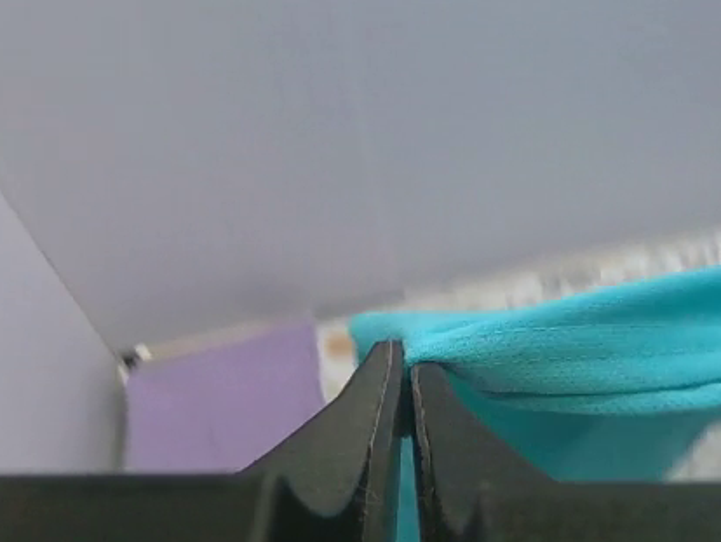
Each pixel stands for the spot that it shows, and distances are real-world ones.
[INFO] pixel 424,286 → pixel 229,356 length: 0.27m
[INFO] far object pixel 40,27 vs pixel 314,232: pixel 314,232
[INFO] pixel 622,358 vs pixel 424,286 farther: pixel 424,286
[INFO] z offset pixel 229,356 from pixel 552,35: 0.19m
